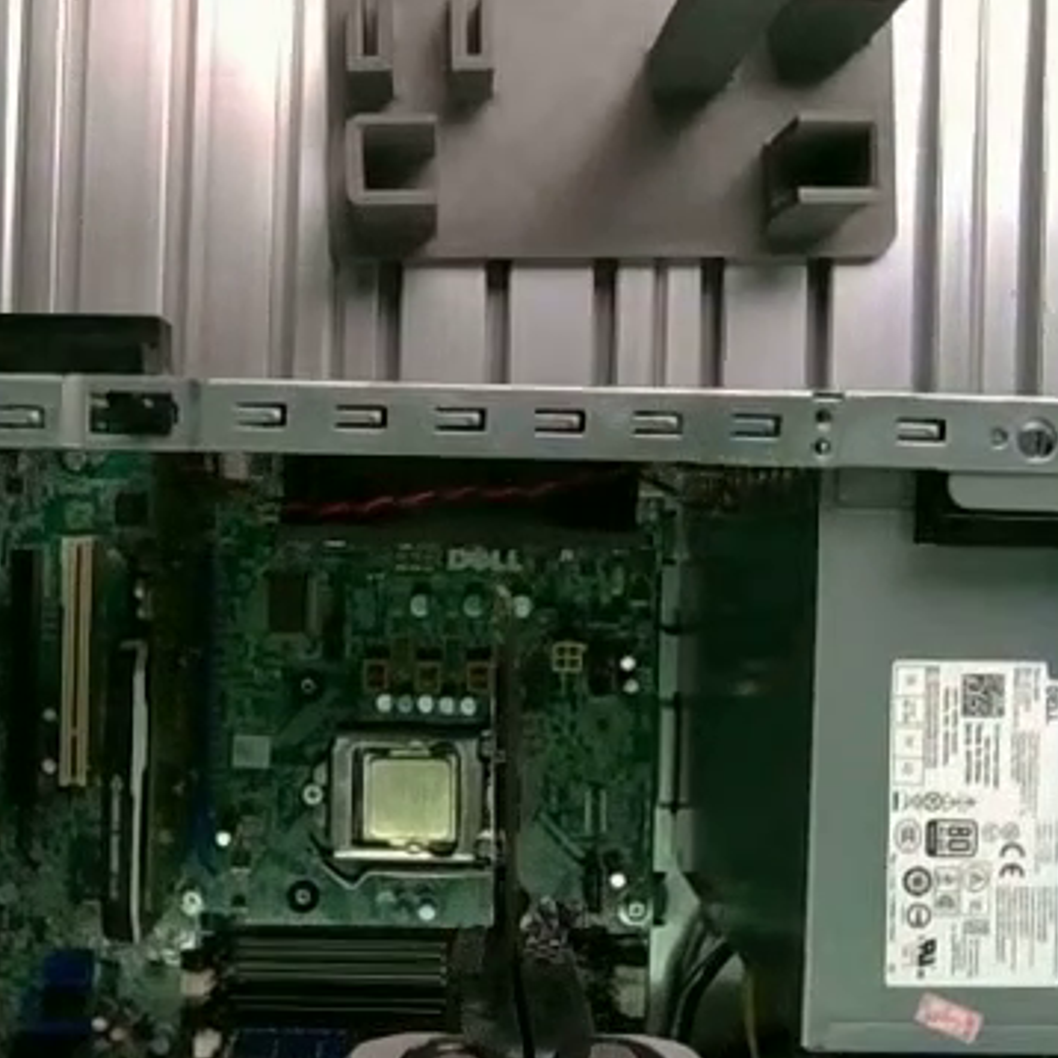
Tell me how wide the CPU socket is.
Answer: about 55 millimeters
